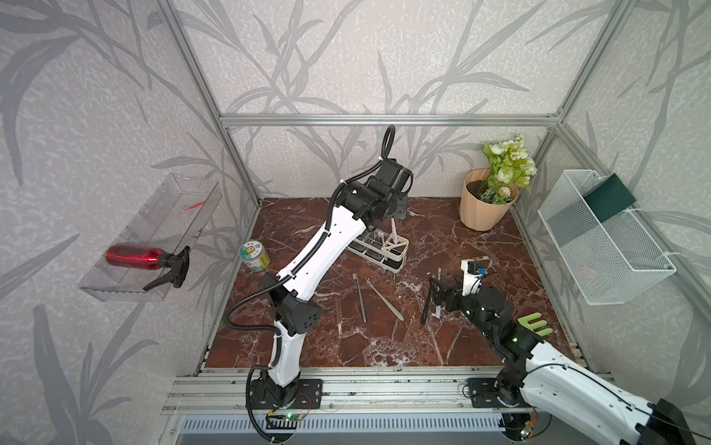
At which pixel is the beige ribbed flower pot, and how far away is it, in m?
(476, 213), 1.025 m
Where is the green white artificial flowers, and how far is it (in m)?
(510, 170), 0.933 m
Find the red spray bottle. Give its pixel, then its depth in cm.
(140, 256), 56.2 cm
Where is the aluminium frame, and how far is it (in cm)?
(495, 119), 97.6 cm
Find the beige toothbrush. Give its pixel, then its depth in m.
(396, 312), 0.891 m
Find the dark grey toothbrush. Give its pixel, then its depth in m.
(354, 277), 0.980 m
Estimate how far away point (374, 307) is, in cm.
91.0
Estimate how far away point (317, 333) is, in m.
0.859
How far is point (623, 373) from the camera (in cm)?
75.0
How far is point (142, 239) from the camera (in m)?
0.667
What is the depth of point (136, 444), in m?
0.645
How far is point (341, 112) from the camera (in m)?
0.960
